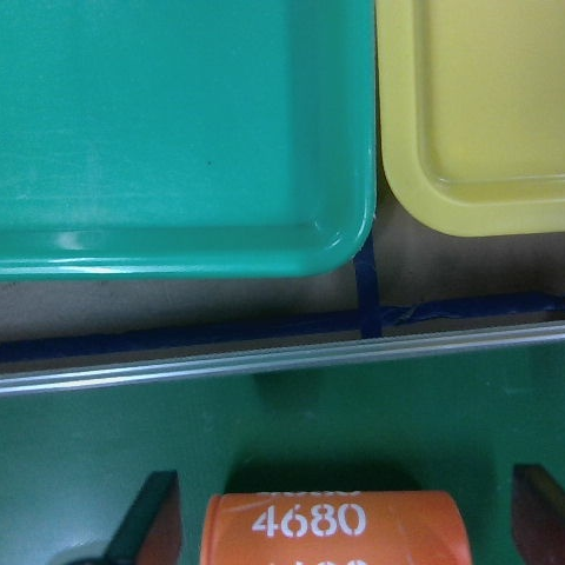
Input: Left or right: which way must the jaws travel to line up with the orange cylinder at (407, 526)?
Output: Should be right.
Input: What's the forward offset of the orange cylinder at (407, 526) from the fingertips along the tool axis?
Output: That'd be 0.6 centimeters.
